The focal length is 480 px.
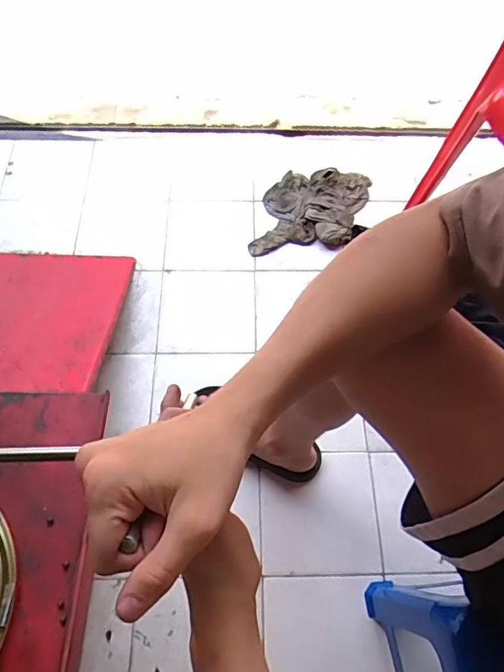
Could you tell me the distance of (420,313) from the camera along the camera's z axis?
1.191 feet

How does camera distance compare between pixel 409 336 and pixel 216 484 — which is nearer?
pixel 216 484

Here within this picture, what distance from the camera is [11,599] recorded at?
474 millimetres

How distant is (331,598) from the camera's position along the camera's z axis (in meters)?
0.777

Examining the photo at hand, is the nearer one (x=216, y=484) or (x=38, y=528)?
(x=216, y=484)

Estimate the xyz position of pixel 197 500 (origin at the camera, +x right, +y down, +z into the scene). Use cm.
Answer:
(-2.7, 8.2, 24.3)

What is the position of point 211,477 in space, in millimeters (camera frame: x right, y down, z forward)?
(-21, 73, 250)

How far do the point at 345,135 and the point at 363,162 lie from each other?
0.451 feet

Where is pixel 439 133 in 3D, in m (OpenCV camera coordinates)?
(0.511, -0.552, 1.322)

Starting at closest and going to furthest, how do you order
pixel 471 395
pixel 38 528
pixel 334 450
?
pixel 471 395
pixel 38 528
pixel 334 450

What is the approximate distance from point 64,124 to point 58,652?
49.32 inches

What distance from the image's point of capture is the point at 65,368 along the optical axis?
79.9cm

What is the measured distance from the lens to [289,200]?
115.7 centimetres

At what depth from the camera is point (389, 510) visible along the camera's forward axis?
2.717ft

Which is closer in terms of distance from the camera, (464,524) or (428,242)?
(428,242)

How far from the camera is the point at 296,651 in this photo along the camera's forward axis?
741 mm

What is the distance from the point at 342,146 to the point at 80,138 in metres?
0.687

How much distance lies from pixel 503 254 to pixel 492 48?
2.141 metres

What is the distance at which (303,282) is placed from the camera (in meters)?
1.061

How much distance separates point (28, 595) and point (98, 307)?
554mm

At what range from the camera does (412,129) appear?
137.5 cm

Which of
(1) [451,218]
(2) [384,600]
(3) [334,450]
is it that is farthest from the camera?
(3) [334,450]

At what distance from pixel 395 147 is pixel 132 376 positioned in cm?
91.1
